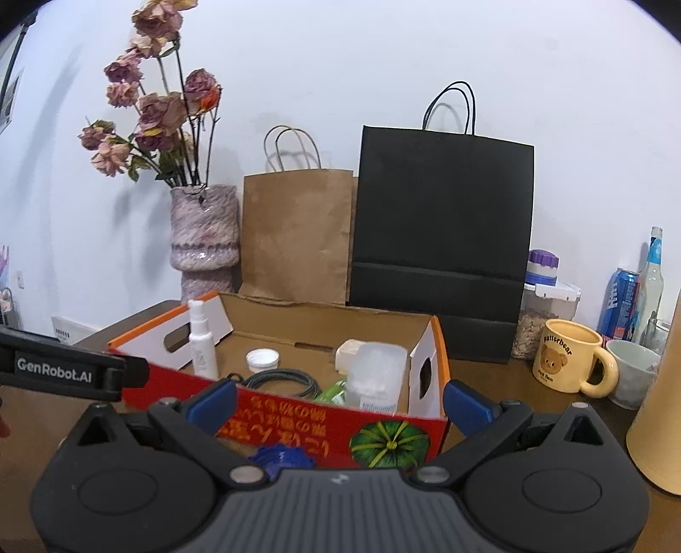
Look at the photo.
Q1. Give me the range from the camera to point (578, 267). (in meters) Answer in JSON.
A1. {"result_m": 0.479}

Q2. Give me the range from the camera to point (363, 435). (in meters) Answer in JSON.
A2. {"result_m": 0.219}

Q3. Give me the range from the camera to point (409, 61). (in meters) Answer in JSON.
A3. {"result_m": 0.435}

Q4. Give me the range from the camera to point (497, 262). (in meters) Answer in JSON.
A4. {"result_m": 0.405}

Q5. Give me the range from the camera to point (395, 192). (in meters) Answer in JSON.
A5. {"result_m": 0.416}

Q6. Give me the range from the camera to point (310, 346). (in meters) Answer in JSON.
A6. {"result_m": 0.467}

